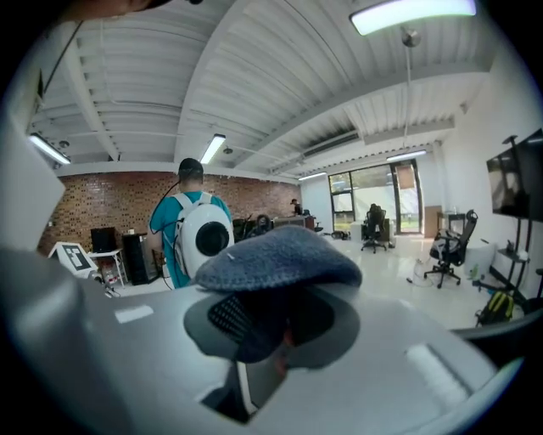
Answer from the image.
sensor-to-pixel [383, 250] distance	2.60 m
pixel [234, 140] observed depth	2.56 m
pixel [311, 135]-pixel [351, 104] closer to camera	pixel [351, 104]
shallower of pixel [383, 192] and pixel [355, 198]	pixel [383, 192]
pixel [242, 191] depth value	3.96 m
